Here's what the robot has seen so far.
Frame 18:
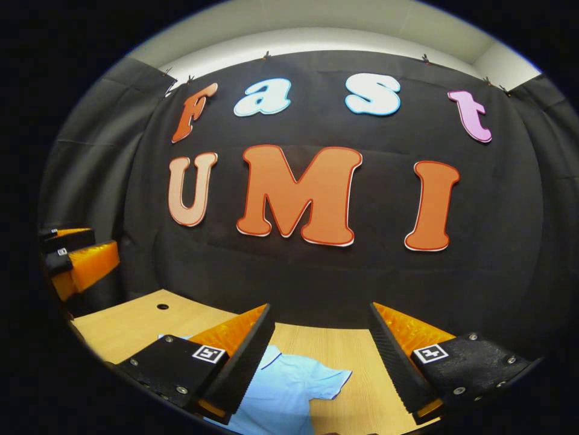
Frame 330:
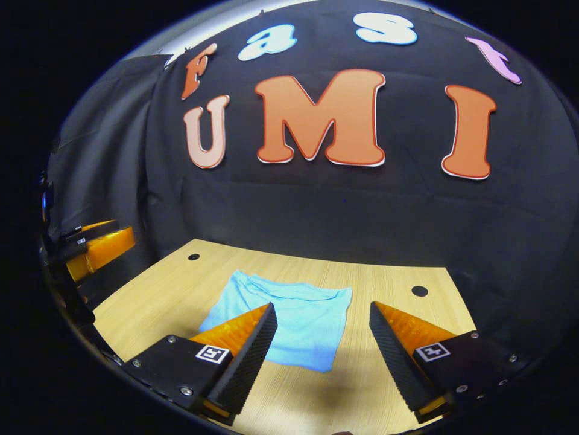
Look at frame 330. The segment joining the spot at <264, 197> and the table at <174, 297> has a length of 18.1 inches.
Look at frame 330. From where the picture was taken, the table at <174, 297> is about 18.0 inches away.
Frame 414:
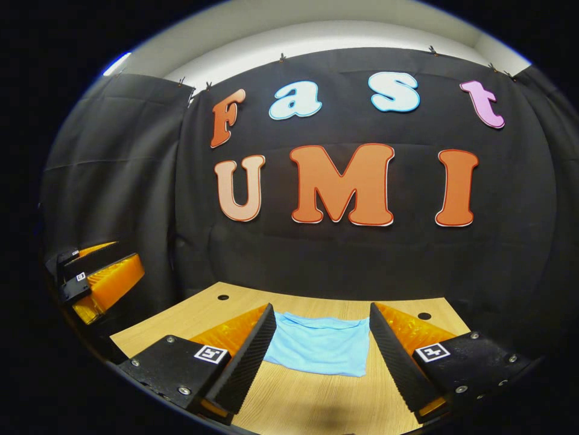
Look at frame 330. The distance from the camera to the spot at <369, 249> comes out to 22.2 inches.
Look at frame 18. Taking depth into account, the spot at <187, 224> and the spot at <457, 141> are 40.0 inches apart.
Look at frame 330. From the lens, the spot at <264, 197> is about 24.1 inches away.
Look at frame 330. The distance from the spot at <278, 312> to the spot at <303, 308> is 2.4 inches.
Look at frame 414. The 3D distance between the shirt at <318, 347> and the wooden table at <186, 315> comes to 19.7 inches.
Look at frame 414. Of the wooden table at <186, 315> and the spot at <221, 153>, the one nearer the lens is the wooden table at <186, 315>.
